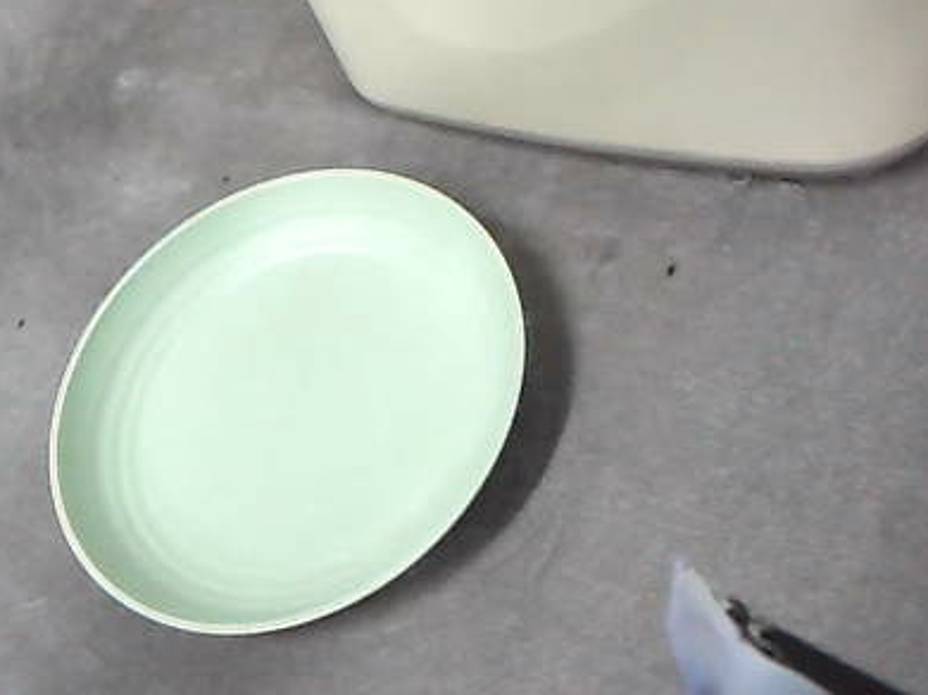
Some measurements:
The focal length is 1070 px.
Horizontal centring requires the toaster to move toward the left.
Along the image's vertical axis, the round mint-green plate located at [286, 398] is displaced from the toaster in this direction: down.
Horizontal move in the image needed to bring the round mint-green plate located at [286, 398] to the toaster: right.
